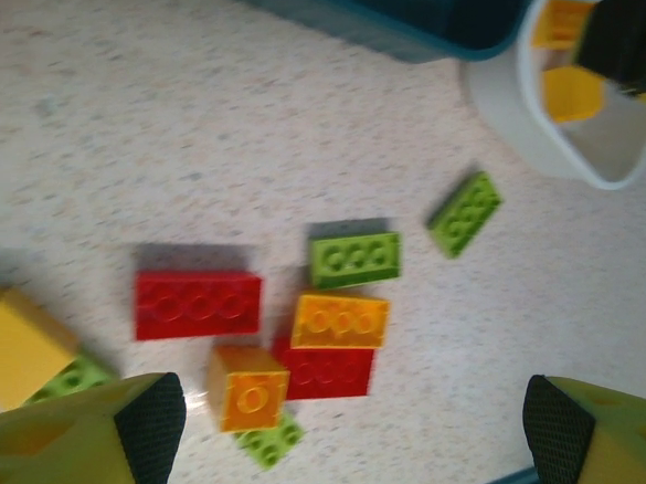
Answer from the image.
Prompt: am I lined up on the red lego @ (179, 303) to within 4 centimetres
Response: no

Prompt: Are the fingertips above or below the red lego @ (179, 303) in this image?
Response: below

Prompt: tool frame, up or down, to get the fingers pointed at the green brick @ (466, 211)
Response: down

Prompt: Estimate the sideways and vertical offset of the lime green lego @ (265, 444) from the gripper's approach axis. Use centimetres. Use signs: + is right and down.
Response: -5.1, 14.8

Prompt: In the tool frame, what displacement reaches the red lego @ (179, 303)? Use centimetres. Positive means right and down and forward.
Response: -8.7, 5.3, 10.7

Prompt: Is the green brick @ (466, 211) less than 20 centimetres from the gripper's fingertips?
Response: no

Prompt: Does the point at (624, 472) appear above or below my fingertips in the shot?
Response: below

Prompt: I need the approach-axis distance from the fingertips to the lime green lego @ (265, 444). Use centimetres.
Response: 10.0

